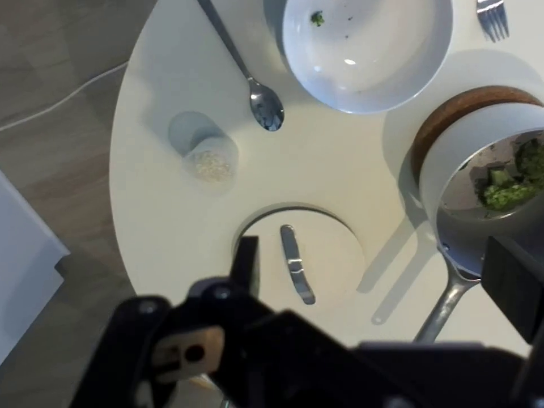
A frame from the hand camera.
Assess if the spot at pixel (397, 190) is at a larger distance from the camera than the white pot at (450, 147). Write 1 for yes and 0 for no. 1
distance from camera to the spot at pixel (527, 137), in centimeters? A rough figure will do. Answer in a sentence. Seen from the camera, the spot at pixel (527, 137) lies at a depth of 51 cm.
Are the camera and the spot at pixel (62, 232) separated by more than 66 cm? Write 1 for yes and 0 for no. 1
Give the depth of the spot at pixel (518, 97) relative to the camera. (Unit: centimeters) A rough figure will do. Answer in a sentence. The range from the camera to the spot at pixel (518, 97) is 49 cm.
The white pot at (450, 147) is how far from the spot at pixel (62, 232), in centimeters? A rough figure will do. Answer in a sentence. Going straight from the spot at pixel (62, 232) to the white pot at (450, 147) covers 154 cm.
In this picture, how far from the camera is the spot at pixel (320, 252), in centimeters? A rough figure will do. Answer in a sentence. Measured from the camera, the spot at pixel (320, 252) is 64 cm away.
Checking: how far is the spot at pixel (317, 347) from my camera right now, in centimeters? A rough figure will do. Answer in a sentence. The spot at pixel (317, 347) is at a depth of 9 cm.
